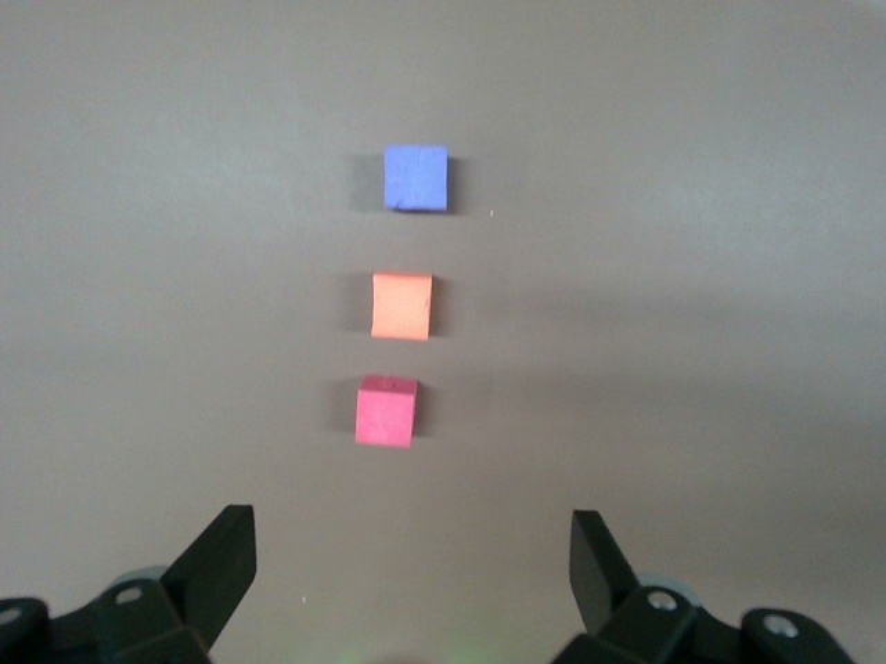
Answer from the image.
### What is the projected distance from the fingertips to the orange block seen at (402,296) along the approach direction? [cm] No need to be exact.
About 39 centimeters.

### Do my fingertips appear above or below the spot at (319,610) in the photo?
The fingertips appear above the spot at (319,610) in the photo.

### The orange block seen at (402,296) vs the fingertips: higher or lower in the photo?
In the photo, the orange block seen at (402,296) appears higher than the fingertips.

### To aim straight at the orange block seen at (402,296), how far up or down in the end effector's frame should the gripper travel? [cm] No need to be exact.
7 centimeters up relative to the gripper axis.

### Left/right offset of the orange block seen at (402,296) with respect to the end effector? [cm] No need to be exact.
Should be 4 centimeters to the left.

